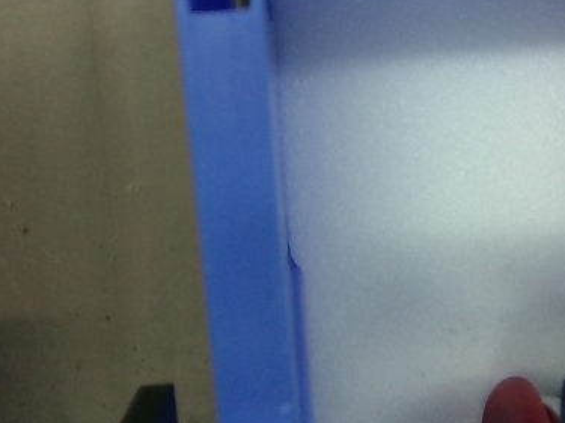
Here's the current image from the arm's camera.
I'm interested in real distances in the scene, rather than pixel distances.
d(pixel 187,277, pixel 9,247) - 6cm
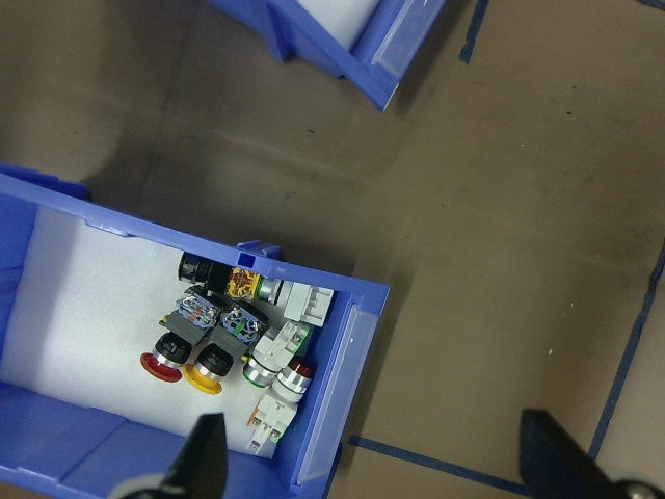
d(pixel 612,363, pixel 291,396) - 31cm
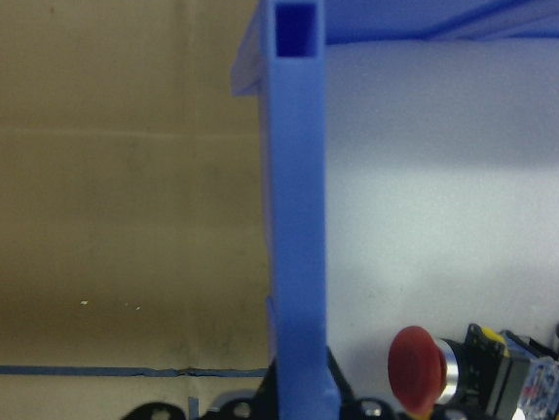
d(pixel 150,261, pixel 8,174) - 14cm
